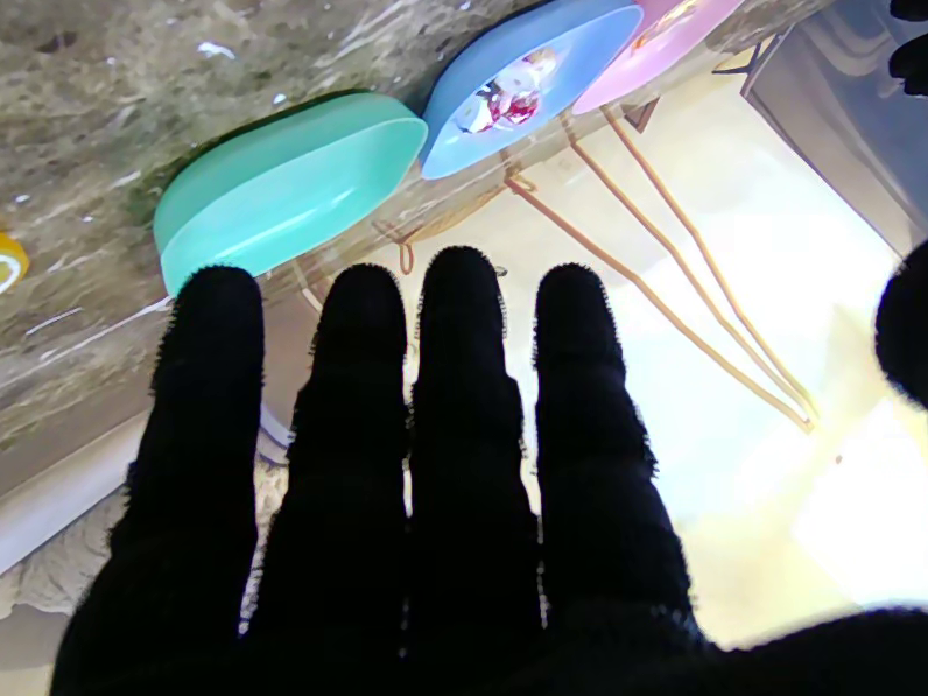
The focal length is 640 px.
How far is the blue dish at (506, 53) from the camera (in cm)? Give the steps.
True span ~ 12.2 cm
Opposite edges: (427, 132), (636, 4)
Apparent span = sqrt((636 - 427)**2 + (132 - 4)**2) = 245 px
Distance from the camera = focal length * true span / apparent span = 640 * 12.2 / 245 = 31.9 cm
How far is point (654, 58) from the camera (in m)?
0.47
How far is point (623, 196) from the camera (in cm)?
78.7
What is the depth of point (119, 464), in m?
0.47
